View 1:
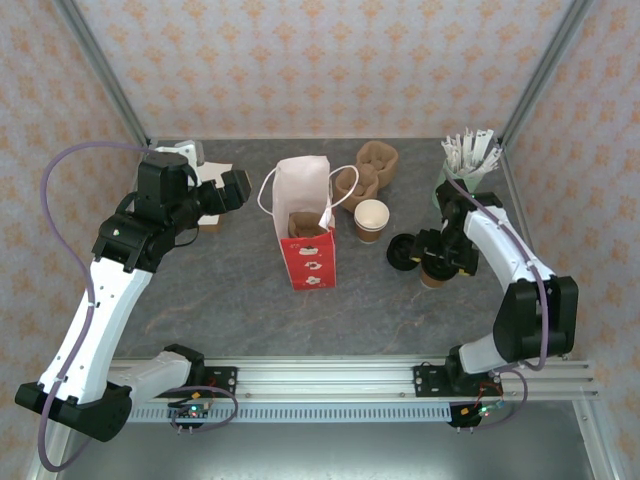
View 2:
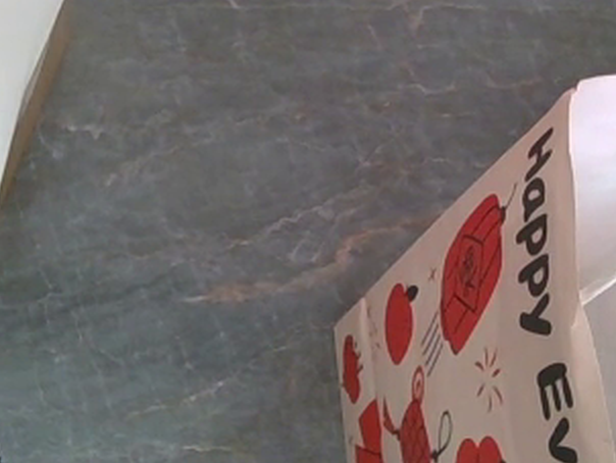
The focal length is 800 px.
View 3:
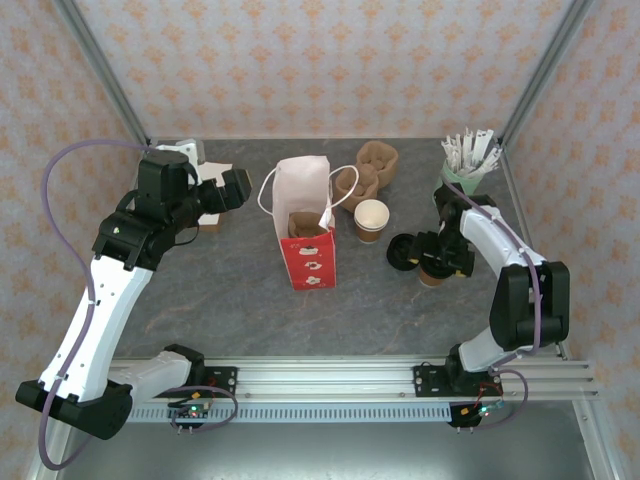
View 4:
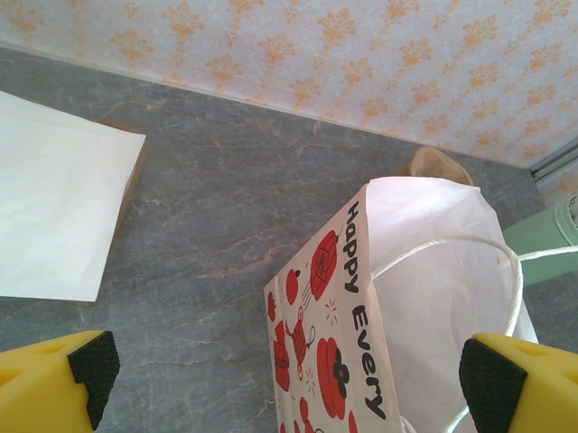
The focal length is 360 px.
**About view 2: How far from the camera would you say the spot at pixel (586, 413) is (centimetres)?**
20.5 centimetres

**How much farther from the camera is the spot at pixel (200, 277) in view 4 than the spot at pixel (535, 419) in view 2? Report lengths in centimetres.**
21.5 centimetres

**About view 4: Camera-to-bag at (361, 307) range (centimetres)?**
21.8 centimetres

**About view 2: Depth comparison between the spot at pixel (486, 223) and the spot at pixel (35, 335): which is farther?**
The spot at pixel (35, 335)

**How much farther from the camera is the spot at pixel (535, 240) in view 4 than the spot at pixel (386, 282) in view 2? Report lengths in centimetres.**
16.6 centimetres

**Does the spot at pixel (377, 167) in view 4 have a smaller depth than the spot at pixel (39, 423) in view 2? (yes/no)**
No

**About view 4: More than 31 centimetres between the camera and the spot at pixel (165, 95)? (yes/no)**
Yes

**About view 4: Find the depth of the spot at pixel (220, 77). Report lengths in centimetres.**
59.2 centimetres

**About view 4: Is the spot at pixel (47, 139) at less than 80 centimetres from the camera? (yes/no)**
Yes

